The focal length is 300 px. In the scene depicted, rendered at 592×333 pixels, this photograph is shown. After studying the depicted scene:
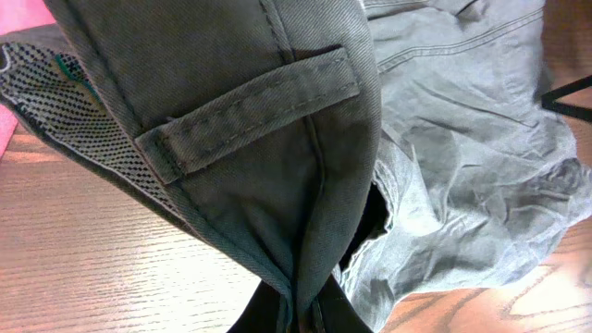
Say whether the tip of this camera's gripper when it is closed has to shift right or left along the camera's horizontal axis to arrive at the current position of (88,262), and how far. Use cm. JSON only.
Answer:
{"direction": "left", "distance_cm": 16.3}

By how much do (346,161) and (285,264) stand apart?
36mm

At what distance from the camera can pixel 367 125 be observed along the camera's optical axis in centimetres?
9.5

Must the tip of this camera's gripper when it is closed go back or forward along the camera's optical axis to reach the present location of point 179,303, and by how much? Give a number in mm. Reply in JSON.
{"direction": "forward", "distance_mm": 159}

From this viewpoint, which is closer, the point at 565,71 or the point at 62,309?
the point at 62,309

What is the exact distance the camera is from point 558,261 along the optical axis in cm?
39.2

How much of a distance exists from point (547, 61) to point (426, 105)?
18.7 cm

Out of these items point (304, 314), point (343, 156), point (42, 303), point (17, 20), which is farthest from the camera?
point (42, 303)

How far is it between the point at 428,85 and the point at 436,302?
244 millimetres

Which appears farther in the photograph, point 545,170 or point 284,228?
point 545,170

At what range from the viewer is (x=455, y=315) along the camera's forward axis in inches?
13.67

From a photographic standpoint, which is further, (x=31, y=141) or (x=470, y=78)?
(x=470, y=78)

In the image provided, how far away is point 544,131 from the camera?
1.198 ft

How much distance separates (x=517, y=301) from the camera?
37.4cm

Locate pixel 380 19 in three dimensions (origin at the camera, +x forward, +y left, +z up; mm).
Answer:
(298, -82, 147)

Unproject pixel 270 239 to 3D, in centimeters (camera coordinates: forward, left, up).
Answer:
(8.7, 0.8, -2.1)

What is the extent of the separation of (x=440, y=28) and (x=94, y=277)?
408mm

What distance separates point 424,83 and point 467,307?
26.6 centimetres

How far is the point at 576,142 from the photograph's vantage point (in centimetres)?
39.4

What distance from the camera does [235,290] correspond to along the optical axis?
0.878 feet

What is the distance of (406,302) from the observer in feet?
1.066

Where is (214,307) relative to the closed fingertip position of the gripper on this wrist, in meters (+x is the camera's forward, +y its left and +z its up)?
(0.167, 0.073, -0.089)

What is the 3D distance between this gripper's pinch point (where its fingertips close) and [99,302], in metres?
0.223

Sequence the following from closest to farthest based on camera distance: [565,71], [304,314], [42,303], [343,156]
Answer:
[304,314] < [343,156] < [42,303] < [565,71]

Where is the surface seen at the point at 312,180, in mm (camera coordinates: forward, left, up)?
(94, -4, -4)

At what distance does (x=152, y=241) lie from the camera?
245 millimetres

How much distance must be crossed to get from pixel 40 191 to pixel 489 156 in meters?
0.433
